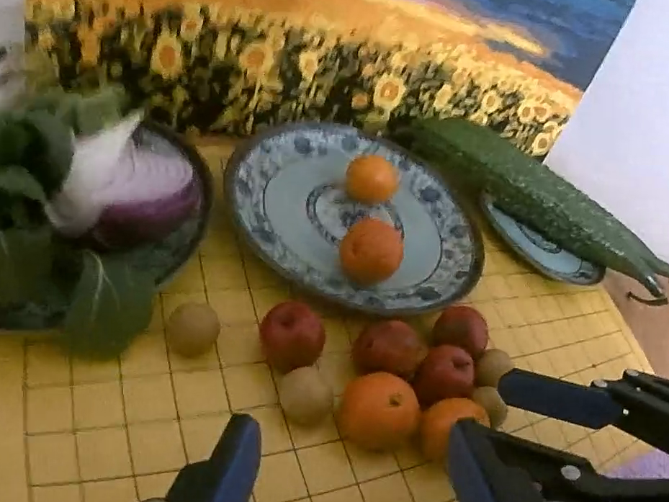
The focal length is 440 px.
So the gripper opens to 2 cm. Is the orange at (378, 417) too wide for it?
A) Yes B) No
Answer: A) Yes
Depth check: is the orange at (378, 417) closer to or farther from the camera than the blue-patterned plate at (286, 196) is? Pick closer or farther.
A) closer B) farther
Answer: A) closer
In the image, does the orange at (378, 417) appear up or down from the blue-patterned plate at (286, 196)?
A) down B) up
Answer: A) down
